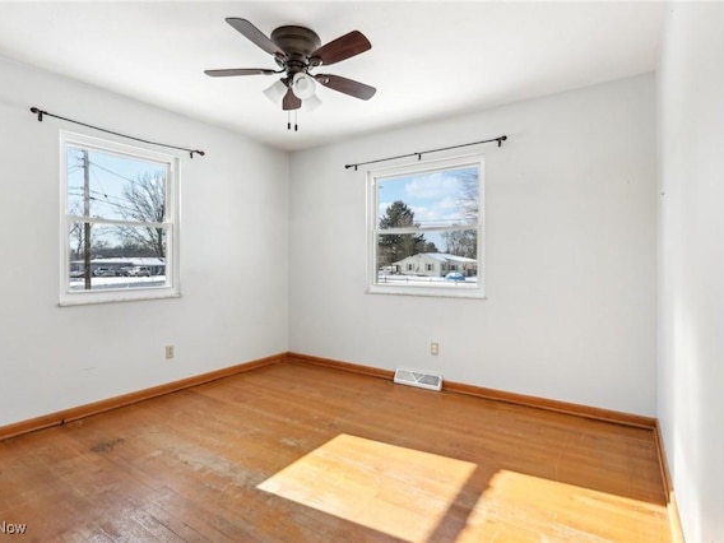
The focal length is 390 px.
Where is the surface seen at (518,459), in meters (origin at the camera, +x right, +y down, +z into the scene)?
(0.97, 1.16, 2.38)

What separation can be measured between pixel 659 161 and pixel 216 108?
3532 millimetres

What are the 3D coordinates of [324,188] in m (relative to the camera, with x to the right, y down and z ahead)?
(-0.45, -1.00, 4.61)

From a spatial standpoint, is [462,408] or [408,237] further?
[408,237]

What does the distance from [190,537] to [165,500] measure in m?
0.37

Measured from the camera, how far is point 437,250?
390cm

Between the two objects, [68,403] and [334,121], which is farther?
[334,121]

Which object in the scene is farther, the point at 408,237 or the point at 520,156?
the point at 408,237

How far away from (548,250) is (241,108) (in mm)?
2973

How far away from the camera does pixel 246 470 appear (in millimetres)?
2256

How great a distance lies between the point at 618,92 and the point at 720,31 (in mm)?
2217

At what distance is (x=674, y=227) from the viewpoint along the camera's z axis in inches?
74.5

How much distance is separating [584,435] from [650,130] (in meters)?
2.24

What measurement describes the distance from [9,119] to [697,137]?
3.89 metres

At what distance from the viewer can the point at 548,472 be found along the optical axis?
223 centimetres

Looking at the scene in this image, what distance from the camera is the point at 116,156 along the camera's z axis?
3345 mm

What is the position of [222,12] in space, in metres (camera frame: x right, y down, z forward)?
(-0.78, -1.45, 2.15)

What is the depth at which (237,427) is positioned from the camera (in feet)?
9.39

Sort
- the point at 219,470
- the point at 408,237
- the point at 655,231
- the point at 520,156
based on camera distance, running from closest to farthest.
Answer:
the point at 219,470 → the point at 655,231 → the point at 520,156 → the point at 408,237

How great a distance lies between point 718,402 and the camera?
41.8 inches

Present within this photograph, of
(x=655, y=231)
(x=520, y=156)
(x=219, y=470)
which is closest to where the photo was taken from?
(x=219, y=470)

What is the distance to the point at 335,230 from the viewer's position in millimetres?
4513

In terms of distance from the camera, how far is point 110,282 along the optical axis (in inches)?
130
